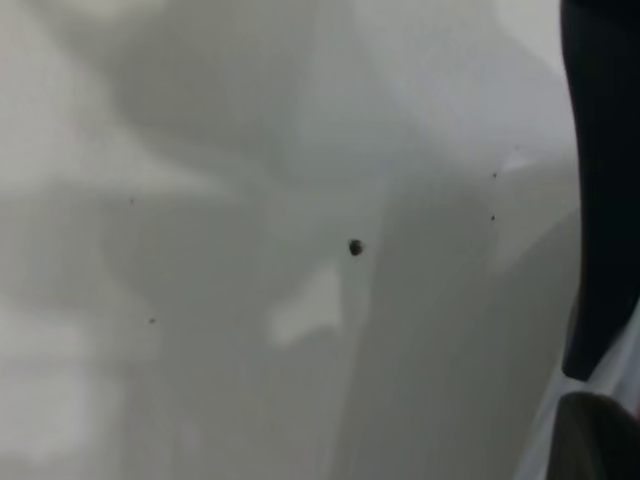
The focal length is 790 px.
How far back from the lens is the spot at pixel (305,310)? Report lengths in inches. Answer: 9.1 in
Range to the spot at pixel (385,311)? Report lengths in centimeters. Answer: 23.5 cm
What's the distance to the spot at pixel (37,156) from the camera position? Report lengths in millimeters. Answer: 217 mm
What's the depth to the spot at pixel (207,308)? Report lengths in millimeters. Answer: 224 mm
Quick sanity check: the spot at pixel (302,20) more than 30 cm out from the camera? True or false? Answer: false
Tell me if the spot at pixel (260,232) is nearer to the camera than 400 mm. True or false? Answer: true
